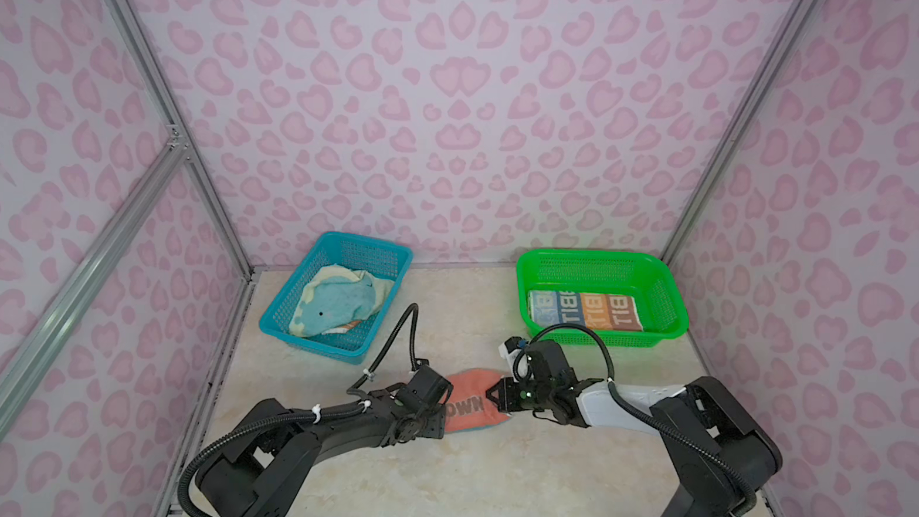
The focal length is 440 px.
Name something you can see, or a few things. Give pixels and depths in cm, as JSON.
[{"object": "teal yellow hippo towel", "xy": [339, 297], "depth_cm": 109.4}, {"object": "teal plastic basket", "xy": [390, 262], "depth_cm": 115.6}, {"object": "left diagonal aluminium strut", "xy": [36, 353], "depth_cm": 58.3}]
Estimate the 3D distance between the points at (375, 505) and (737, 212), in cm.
100.3
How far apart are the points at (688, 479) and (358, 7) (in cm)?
90.2
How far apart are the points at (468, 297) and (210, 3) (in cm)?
80.8
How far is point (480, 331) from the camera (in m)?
1.089
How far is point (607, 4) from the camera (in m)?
0.797
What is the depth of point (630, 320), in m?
1.071
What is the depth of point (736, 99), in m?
0.915
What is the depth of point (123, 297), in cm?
80.5
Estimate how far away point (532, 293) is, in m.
1.130
